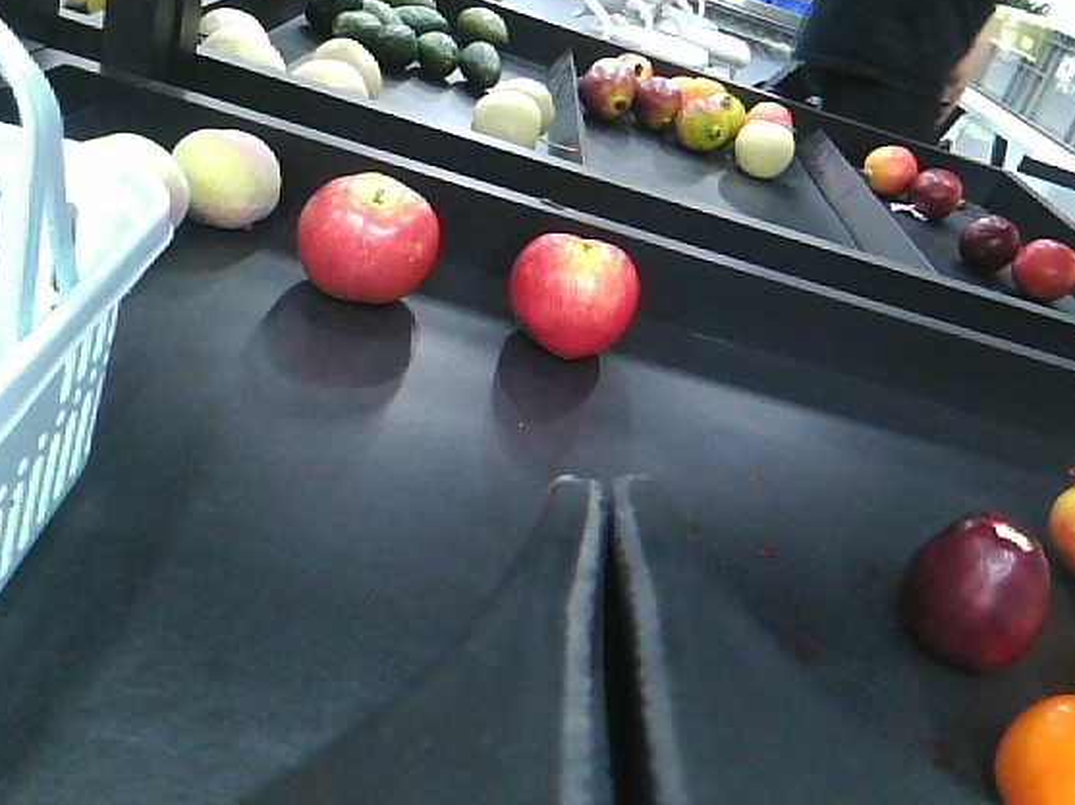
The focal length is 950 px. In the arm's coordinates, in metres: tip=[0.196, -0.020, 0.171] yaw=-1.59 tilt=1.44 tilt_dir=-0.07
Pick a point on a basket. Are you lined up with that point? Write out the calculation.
Basket: pixel (51, 221)
Where the gripper would land if lowered straight down: below the picture
Gap right in the picture ≈ -0.152 m
Gap up in the picture ≈ 0.194 m
Picture right, in the arm's axes = (cos(yaw), sin(yaw)) = (cos(-1.59), sin(-1.59)) = (-0.019, -1.000)
Picture up, in the arm's axes = (-sin(yaw), cos(yaw)) = (1.000, -0.019)
Move = gap right * picture right + gap up * picture up = -0.152 * (-0.019, -1.000) + 0.194 * (1.000, -0.019) = (0.197, 0.148) m
Target = tip + move = (0.196, -0.020) + (0.197, 0.148) = (0.393, 0.128) m
Length of the move = sqrt(0.197^2 + 0.148^2) = 0.246 m
Lined up (within 0.02 m)? 0.246 >= 0.02, so no
